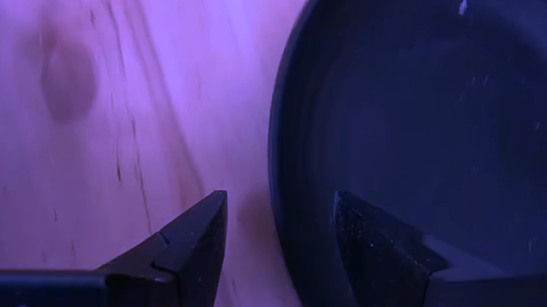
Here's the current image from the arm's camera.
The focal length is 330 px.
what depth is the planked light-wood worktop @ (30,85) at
approx. 10.4cm
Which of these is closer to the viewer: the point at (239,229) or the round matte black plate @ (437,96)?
the point at (239,229)
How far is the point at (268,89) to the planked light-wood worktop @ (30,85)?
approx. 8.3cm
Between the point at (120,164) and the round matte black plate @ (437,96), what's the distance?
approx. 12.8cm
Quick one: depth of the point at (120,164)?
approx. 11.0cm
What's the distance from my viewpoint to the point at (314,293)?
approx. 12.4cm
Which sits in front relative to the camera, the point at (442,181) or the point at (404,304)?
the point at (404,304)
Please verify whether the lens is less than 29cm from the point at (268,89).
yep
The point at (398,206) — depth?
approx. 13.6cm
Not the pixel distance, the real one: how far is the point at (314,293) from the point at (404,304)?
approx. 6.0cm
